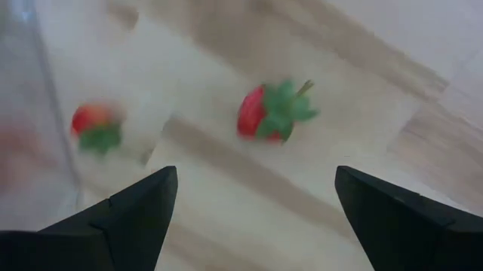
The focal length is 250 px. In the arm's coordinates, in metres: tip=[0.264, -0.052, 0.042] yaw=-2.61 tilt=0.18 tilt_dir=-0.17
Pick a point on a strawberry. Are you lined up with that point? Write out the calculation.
Strawberry: pixel (272, 113)
Where the gripper would land: (268, 144)
Gap right in the picture ≈ 0.003 m
Gap up in the picture ≈ 0.024 m
Picture right, in the arm's axes = (cos(yaw), sin(yaw)) = (cos(-2.61), sin(-2.61)) = (-0.862, -0.507)
Picture up, in the arm's axes = (-sin(yaw), cos(yaw)) = (0.507, -0.862)
Move = gap right × picture right + gap up × picture up = 0.003 × (-0.862, -0.507) + 0.024 × (0.507, -0.862) = (0.010, -0.022) m
Target = tip + move = (0.264, -0.052) + (0.010, -0.022) = (0.274, -0.074) m
Length of the move = √(0.010² + (-0.022)²) = 0.024 m
Lined up (within 0.02 m)? 0.024 ≥ 0.02, so no
